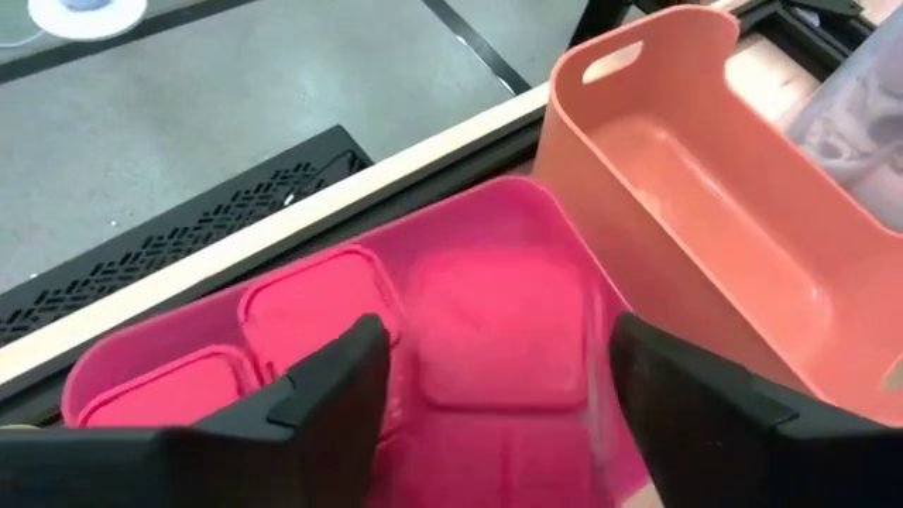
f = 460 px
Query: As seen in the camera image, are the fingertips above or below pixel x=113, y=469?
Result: above
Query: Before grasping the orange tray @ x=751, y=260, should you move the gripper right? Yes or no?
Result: yes
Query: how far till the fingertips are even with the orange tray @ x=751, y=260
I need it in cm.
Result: 16.6
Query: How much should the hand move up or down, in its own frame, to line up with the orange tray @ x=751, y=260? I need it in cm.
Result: down 4.1
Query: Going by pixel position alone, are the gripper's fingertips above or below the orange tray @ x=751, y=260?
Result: below
